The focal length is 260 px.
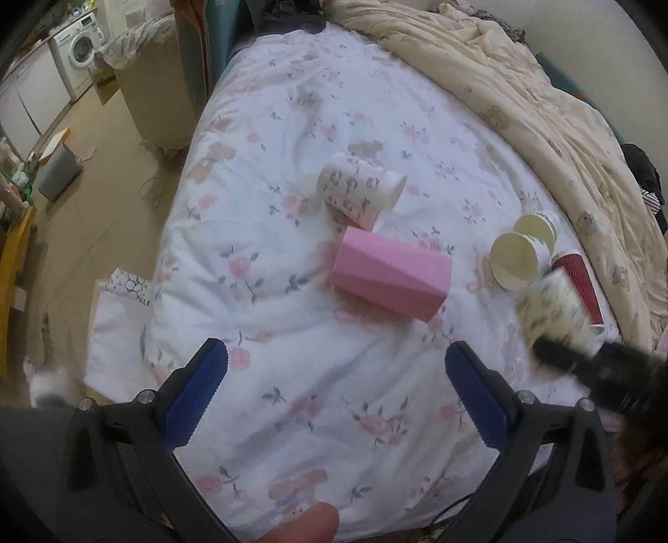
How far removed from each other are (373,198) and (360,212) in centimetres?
1.9

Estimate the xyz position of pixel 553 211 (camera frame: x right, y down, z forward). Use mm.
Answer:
(414, -106, 349)

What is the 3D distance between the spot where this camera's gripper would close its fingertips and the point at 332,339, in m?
0.087

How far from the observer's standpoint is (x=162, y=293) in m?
0.190

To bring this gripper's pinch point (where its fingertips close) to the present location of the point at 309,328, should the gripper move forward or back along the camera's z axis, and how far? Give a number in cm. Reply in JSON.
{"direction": "forward", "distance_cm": 8.4}

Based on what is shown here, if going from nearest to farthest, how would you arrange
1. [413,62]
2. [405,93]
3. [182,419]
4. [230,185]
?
[182,419], [230,185], [405,93], [413,62]

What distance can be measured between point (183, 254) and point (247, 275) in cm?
6.4

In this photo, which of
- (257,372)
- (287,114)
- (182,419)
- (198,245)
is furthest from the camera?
(287,114)

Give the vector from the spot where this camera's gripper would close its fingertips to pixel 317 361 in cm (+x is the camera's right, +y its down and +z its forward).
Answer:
(-1.5, 4.2, 7.1)

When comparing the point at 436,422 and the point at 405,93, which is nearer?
the point at 436,422

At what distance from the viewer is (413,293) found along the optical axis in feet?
0.647

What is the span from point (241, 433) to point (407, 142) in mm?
406

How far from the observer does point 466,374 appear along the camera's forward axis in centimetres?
8.6

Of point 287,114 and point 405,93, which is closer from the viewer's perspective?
point 287,114

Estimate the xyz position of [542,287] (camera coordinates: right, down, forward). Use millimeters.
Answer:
(146, 14, 139)

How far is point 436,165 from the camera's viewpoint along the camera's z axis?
0.338 metres

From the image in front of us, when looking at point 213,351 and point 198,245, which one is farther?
point 198,245

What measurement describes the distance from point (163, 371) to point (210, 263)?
10.4cm

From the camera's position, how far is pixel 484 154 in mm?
383

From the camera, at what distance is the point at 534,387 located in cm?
22.2

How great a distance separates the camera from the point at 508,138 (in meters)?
0.393

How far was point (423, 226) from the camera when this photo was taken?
11.25 inches

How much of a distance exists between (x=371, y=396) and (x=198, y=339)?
0.498ft

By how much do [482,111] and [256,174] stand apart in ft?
1.582

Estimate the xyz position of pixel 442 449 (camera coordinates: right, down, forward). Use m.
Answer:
(0.101, 0.171, 0.183)

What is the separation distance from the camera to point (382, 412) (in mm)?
195

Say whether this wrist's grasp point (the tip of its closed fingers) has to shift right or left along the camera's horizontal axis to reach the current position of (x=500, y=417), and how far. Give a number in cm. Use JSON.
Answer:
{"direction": "right", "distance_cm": 5.2}
